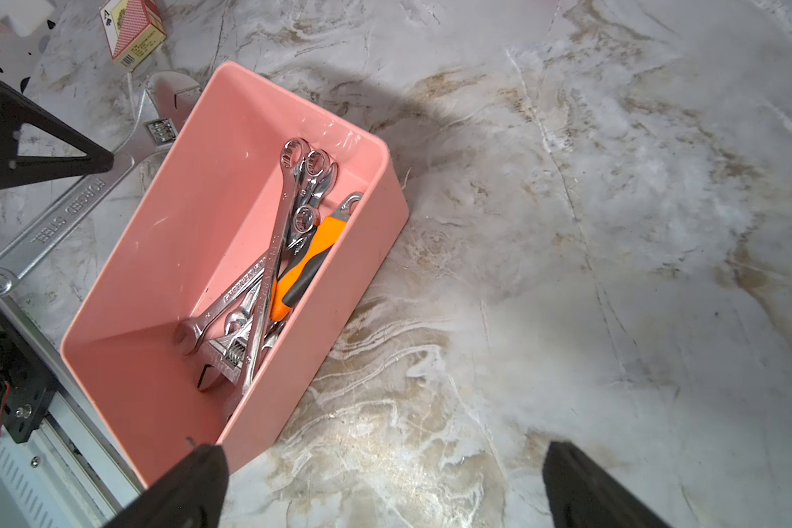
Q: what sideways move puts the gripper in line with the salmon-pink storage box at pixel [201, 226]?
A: 6.2 in to the left.
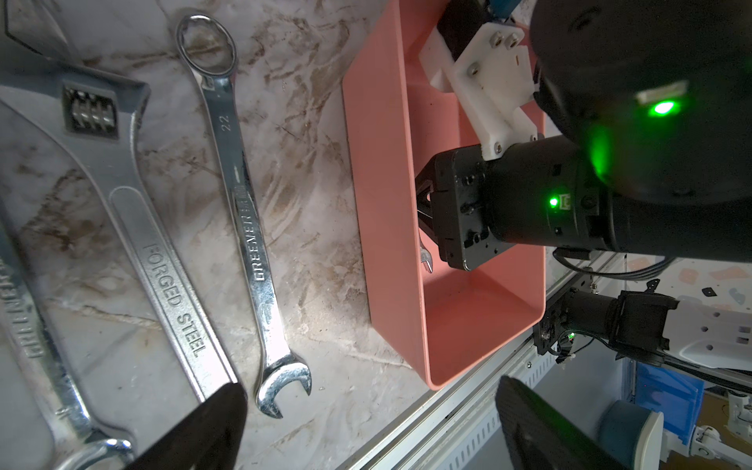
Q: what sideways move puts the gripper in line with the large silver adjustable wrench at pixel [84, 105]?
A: 5.6 in to the left.
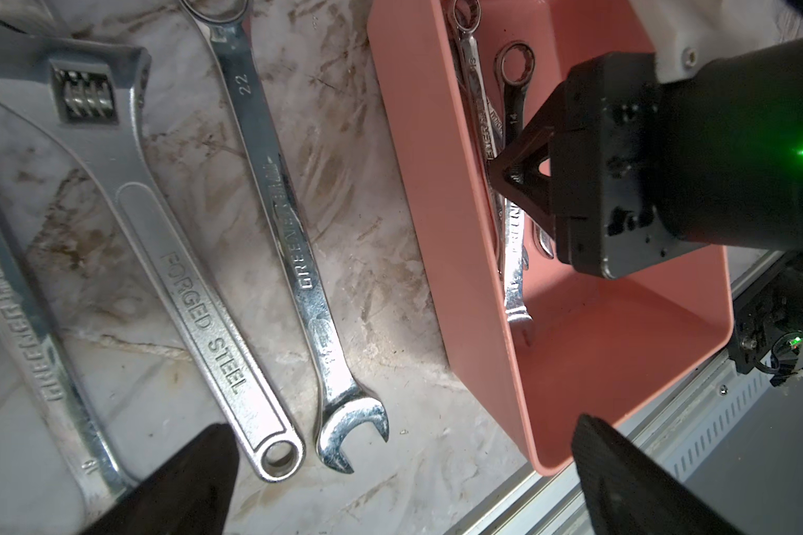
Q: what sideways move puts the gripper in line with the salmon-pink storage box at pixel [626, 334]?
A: 5.6 in to the right.
